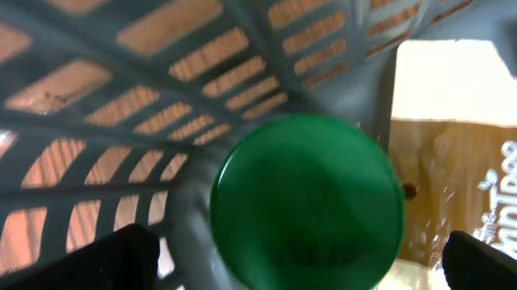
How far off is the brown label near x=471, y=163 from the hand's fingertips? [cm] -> 9.2
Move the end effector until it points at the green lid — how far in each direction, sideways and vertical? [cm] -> 0.4 right; 0.9 up
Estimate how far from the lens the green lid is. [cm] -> 10.2
